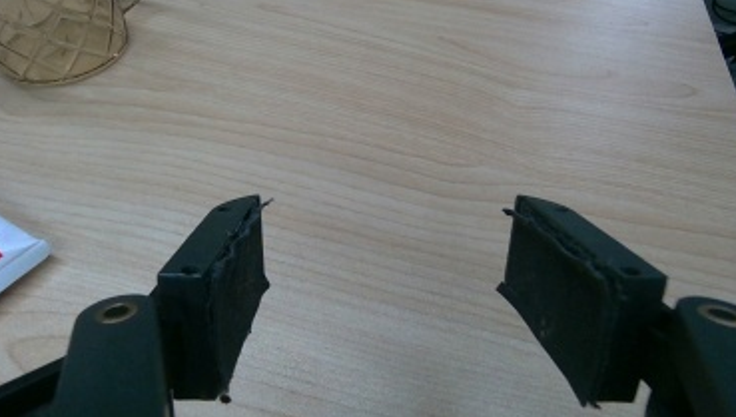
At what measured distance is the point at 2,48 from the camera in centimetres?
19.8

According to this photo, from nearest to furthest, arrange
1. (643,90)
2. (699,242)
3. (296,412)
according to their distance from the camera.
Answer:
(296,412), (699,242), (643,90)

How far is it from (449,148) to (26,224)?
18.2cm

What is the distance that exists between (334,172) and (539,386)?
0.370 feet

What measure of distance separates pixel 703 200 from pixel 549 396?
0.391 ft

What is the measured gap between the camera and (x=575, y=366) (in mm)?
80

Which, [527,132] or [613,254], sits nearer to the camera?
[613,254]

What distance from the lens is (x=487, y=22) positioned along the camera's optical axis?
0.27 metres

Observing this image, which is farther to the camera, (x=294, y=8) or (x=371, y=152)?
(x=294, y=8)

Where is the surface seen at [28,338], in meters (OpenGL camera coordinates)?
(-0.116, -0.044, -0.143)

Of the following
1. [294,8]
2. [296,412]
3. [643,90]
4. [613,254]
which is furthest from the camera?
[294,8]

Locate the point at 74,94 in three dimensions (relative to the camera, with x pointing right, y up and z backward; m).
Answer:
(-0.151, 0.058, -0.213)

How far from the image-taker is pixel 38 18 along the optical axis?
7.62 inches

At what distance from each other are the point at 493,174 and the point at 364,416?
0.377 feet

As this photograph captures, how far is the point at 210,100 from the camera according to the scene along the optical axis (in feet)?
0.71

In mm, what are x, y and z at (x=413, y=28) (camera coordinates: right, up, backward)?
(28, 109, -261)

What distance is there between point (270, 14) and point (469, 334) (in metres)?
0.22

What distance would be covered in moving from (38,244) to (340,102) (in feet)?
0.47

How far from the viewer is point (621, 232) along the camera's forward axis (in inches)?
7.14

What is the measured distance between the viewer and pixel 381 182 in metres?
0.19

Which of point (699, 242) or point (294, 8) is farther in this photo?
point (294, 8)

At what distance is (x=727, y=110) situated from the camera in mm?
229

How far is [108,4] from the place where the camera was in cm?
21.7
